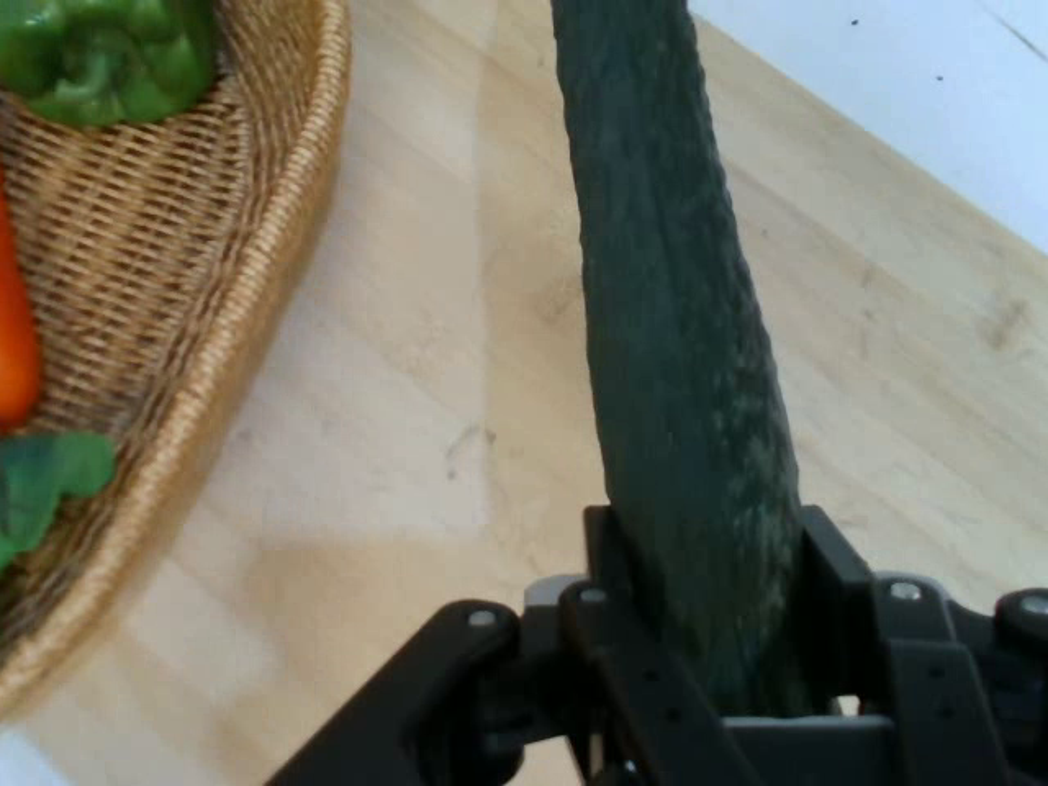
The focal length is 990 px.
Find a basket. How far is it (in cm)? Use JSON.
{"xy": [246, 293], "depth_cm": 27.7}
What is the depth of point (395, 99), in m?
0.385
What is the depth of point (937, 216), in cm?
36.4
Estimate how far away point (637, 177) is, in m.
0.175
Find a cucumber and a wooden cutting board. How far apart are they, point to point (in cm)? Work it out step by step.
Cucumber: at (680, 344), depth: about 16.3 cm
Wooden cutting board: at (411, 411), depth: about 34.9 cm
Offset across the image: about 6.7 cm
Depth offset = 34.9 - 16.3 = 18.6 cm
Straight-line distance = sqrt(offset across the image^2 + depth offset^2) = sqrt(6.7^2 + 18.6^2) = 19.8 cm
